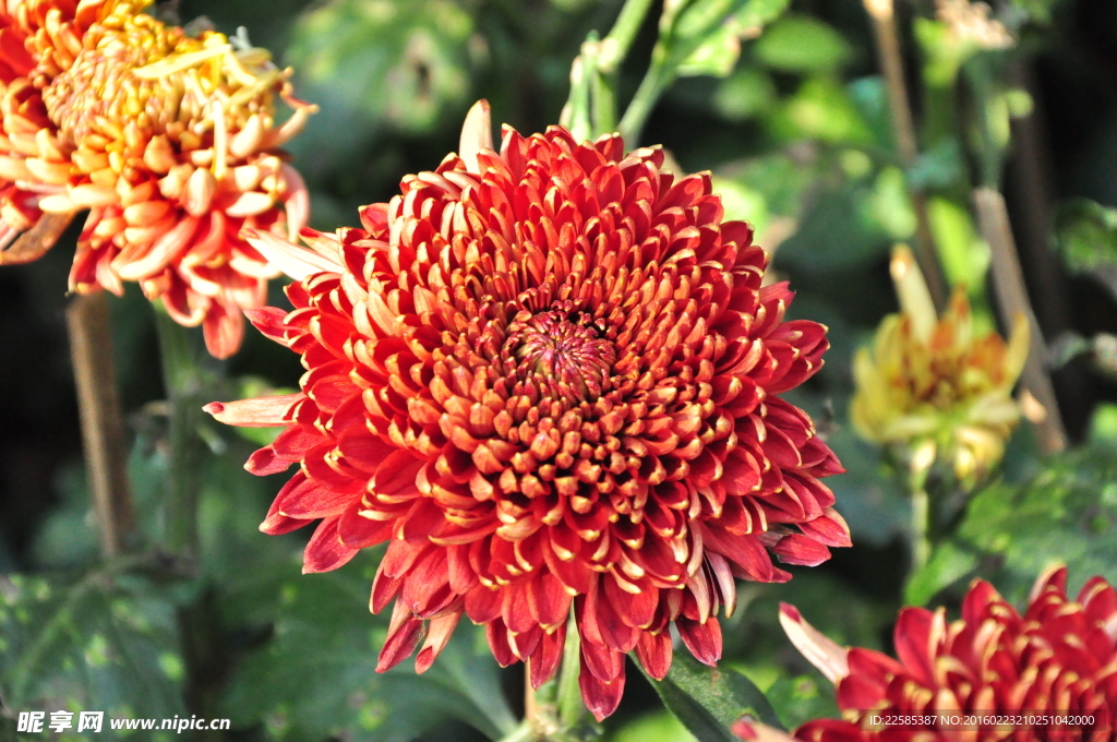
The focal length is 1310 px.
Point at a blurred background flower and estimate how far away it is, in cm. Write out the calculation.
Position in the image: (937, 381)
Endpoints: (892, 251), (975, 481)
Span in pixels = sqrt((975 - 892)^2 + (481 - 251)^2) = 245 px
Real span: about 4.7 cm
Depth = focal length * real span / span in pixels = 1310 * 4.7 / 245 = 25.1 cm
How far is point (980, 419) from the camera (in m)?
0.247
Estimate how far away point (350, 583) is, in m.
0.241
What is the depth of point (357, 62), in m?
0.285
